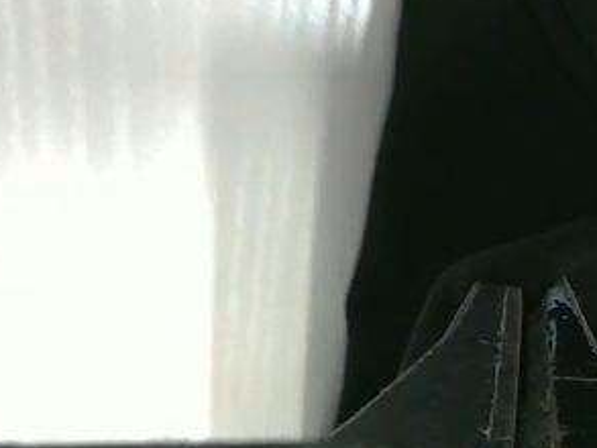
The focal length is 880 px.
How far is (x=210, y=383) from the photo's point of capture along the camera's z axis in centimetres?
21.4

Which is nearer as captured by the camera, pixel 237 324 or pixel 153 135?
pixel 153 135

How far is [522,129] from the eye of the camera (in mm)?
204

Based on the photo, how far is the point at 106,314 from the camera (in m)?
0.199

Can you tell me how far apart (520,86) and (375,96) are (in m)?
0.034

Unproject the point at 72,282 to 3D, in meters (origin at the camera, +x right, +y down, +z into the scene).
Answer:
(-0.044, 0.011, 0.194)

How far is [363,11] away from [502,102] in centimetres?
3.9

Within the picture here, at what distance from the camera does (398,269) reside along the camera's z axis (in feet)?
0.688

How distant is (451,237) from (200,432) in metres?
0.074

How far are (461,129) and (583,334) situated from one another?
3.93 inches

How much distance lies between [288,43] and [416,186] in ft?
0.146

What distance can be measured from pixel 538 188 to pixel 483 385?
0.127 meters

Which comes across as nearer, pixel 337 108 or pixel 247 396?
pixel 337 108

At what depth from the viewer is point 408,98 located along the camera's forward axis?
0.196 m

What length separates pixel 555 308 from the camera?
0.117 meters

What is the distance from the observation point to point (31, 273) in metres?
0.191

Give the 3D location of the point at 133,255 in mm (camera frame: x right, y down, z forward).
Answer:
(-32, 6, 195)

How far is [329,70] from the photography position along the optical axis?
191 millimetres

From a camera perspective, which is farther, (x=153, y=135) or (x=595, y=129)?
(x=595, y=129)

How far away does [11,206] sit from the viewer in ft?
0.605

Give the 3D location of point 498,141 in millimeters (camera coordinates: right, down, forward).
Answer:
(47, -19, 204)
